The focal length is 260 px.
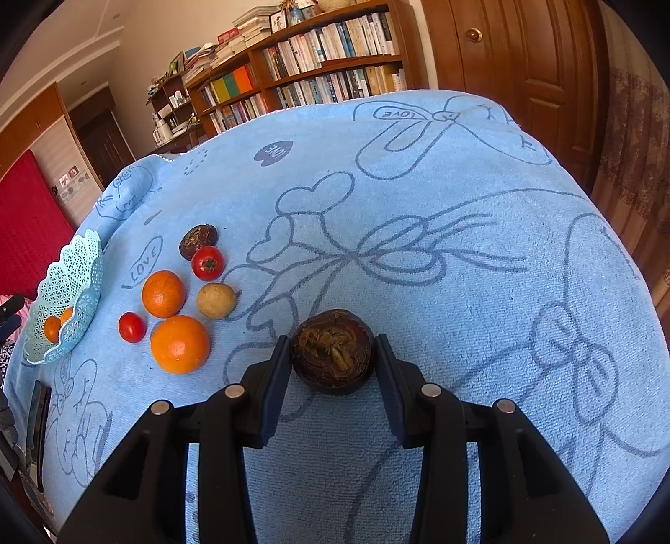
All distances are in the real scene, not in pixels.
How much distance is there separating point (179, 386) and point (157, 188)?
47.4 cm

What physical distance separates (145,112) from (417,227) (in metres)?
4.238

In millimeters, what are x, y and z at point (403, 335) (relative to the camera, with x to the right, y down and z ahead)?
(37, 31, 128)

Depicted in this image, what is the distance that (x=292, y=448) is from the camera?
103mm

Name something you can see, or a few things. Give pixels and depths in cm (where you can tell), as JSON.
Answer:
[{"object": "dark brown round fruit", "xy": [333, 352], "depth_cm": 10.5}, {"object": "basket", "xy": [63, 301]}, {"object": "tan fruit", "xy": [215, 300], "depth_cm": 15.5}]

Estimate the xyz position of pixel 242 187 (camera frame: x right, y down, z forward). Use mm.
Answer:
(-110, -107, 288)

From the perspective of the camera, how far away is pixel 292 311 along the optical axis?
0.156m

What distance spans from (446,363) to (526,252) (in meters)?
0.097

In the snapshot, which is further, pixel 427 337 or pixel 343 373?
pixel 427 337

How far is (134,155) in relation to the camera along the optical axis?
3.733 meters

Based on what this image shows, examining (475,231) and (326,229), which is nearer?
(475,231)

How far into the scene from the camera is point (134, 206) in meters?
0.382

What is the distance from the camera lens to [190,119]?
1.861 meters

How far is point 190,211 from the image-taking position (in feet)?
0.944

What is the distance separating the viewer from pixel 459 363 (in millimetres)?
110

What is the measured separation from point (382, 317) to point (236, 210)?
7.80 inches

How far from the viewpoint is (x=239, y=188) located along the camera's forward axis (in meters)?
0.289

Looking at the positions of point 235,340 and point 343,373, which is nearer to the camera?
point 343,373
